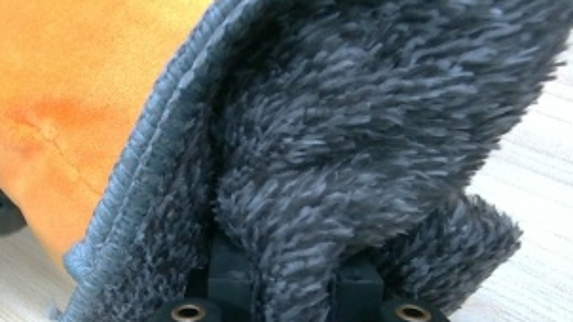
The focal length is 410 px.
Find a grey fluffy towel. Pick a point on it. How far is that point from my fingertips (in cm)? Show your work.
Where the fingertips would meet: pixel (274, 245), depth: about 11.2 cm
Grey fluffy towel: pixel (336, 103), depth: about 6.8 cm
Ahead = object depth - fingertip depth = 6.8 - 11.2 = -4.4 cm
Right of the fingertips: about 0.7 cm
Down from the fingertips: about -2.6 cm
Straight-line distance = sqrt(ahead^2 + right^2 + down^2) = sqrt((-4.4)^2 + 0.7^2 + (-2.6)^2) = 5.2 cm
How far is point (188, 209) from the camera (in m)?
0.082
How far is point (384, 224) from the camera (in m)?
0.074
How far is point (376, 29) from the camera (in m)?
0.065
